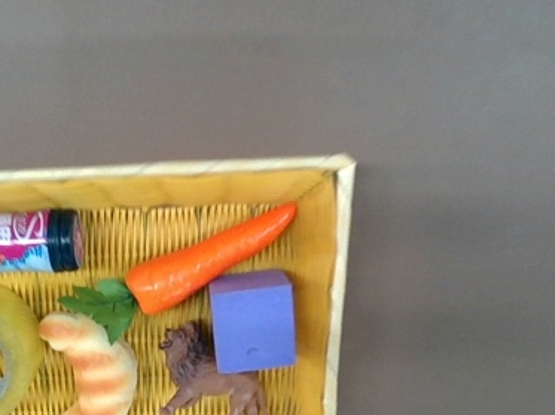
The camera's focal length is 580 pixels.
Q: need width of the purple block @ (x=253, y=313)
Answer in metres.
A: 0.058 m wide.
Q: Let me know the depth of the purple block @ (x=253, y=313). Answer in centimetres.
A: Roughly 41.9 cm.
